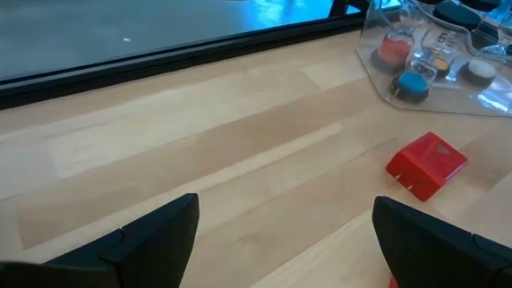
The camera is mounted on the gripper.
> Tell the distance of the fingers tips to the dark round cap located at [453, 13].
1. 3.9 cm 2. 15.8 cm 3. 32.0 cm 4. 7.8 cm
3
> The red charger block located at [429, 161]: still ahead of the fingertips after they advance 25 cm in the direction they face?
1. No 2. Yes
1
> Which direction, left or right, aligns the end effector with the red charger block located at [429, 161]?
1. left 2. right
2
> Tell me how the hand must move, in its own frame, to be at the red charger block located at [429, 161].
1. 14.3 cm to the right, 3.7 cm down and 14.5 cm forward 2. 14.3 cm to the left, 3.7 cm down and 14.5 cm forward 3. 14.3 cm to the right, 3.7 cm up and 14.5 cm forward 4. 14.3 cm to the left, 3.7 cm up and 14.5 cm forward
1
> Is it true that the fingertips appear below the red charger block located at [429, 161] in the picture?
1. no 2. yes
2
